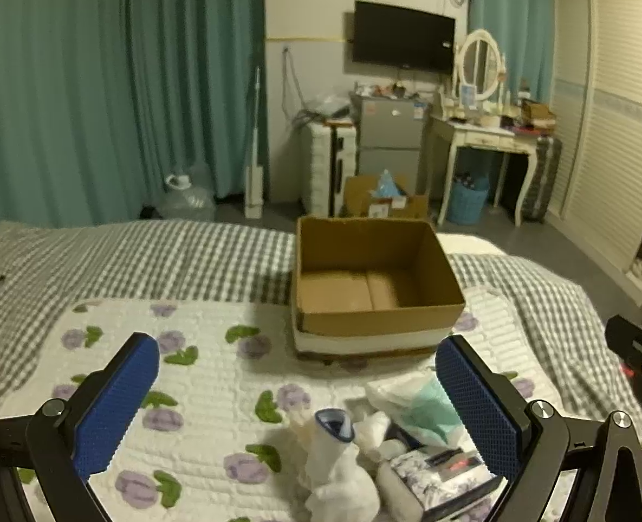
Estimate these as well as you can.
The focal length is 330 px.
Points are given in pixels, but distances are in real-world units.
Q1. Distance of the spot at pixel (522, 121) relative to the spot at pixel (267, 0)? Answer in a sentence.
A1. The actual distance between the spot at pixel (267, 0) and the spot at pixel (522, 121) is close to 190.6 centimetres.

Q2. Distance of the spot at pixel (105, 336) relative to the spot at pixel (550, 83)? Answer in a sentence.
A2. The actual distance between the spot at pixel (550, 83) and the spot at pixel (105, 336) is close to 310.8 centimetres.

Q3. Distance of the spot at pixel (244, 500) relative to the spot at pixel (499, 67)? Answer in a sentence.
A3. The actual distance between the spot at pixel (499, 67) and the spot at pixel (244, 500) is close to 266.3 centimetres.

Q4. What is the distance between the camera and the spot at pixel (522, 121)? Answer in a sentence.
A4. Along the camera's viewing axis, the spot at pixel (522, 121) is 191.3 centimetres out.

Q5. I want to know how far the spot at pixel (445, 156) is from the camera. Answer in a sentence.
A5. From where the picture was taken, the spot at pixel (445, 156) is about 204.0 centimetres away.

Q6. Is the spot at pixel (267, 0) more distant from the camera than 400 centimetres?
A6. no

